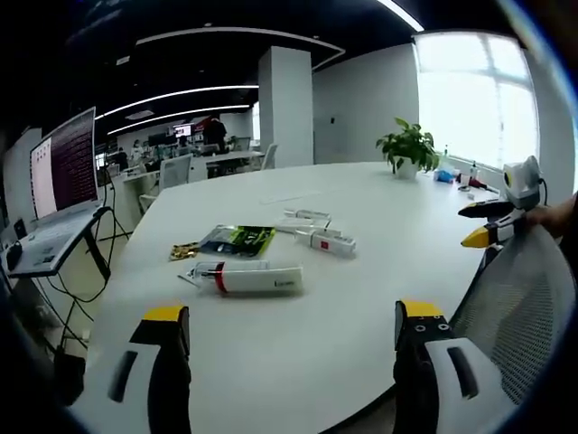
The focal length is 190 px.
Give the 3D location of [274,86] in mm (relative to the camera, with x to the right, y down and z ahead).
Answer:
(-293, -2070, 2520)

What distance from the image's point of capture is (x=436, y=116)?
166.5 cm

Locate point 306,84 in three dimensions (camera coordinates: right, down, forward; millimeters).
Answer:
(240, -2253, 2694)

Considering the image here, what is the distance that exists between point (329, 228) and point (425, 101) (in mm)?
2642

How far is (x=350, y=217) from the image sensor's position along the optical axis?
0.51 meters

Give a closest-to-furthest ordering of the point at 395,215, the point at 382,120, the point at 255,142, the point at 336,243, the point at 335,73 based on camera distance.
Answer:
the point at 336,243
the point at 395,215
the point at 382,120
the point at 335,73
the point at 255,142

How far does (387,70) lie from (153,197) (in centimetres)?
348.1

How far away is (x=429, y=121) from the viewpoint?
178.6cm

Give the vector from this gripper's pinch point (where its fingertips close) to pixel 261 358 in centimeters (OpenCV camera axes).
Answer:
(-3.3, 10.9, 4.6)

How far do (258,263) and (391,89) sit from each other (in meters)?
3.08

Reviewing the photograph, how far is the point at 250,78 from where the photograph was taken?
3952 millimetres

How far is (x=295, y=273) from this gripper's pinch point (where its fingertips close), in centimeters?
14.1

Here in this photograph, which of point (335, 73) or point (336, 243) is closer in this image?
point (336, 243)

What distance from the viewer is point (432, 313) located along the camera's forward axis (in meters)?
0.07

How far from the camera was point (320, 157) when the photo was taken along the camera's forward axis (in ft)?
12.83

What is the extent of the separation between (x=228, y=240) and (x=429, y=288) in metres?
0.41

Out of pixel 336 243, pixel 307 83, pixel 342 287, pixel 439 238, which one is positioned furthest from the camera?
pixel 307 83

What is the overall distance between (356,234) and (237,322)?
12.35 inches

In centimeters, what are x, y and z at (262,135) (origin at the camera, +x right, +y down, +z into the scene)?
(-53.8, -145.4, 316.9)

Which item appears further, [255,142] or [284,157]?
[255,142]

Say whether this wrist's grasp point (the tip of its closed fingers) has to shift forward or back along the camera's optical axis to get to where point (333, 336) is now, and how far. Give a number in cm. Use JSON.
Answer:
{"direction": "forward", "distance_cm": 7.1}

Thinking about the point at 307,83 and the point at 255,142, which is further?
the point at 255,142

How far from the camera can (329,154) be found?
3656 mm

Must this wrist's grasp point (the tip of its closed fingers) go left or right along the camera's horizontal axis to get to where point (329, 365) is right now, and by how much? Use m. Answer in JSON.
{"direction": "right", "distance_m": 0.042}

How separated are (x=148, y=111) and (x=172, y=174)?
4.71m

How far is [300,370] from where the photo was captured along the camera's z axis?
6.16 inches

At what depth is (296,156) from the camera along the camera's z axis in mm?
3124
